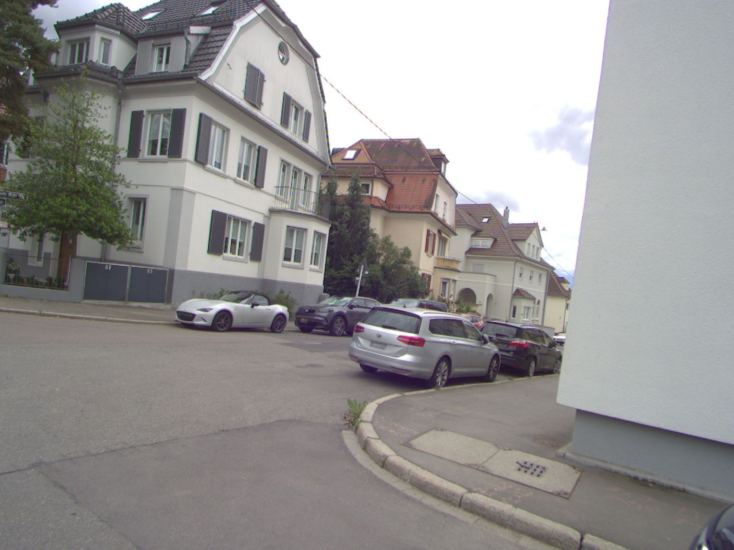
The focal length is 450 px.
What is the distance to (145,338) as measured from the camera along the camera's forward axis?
31.9 feet

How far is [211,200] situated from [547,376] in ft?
45.1

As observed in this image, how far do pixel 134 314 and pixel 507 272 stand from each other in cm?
4411

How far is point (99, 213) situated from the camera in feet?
45.2

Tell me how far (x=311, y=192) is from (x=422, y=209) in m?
11.1

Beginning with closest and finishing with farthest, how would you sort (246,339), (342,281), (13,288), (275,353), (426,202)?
(275,353), (246,339), (13,288), (342,281), (426,202)

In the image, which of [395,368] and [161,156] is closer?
[395,368]

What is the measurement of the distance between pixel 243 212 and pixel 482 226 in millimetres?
42279

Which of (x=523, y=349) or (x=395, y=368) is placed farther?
(x=523, y=349)

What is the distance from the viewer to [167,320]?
46.0 ft

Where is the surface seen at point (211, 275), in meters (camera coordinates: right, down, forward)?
(-6.34, 0.03, 18.40)

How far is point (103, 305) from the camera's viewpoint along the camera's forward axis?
1473 centimetres

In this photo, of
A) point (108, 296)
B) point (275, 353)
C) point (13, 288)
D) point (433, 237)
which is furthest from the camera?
point (433, 237)

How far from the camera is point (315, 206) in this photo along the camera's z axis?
25.8m

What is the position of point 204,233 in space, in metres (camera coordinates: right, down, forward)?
(-6.45, -1.59, 17.91)

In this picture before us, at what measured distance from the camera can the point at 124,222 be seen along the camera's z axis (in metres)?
15.1

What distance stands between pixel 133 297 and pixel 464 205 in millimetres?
52231

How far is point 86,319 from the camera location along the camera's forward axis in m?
11.9

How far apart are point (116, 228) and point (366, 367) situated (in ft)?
33.2

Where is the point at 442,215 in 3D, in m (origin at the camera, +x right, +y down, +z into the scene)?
(6.41, -4.87, 38.75)

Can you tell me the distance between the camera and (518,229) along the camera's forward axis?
5639cm

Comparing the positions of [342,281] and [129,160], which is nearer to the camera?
[129,160]

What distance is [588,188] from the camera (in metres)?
4.68
